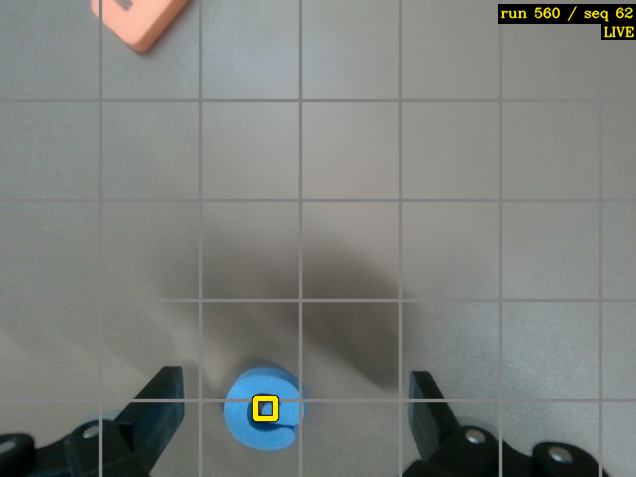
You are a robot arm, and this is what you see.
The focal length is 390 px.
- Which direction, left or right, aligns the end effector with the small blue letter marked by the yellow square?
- left
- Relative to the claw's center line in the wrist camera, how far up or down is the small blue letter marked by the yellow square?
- 0.3 cm down
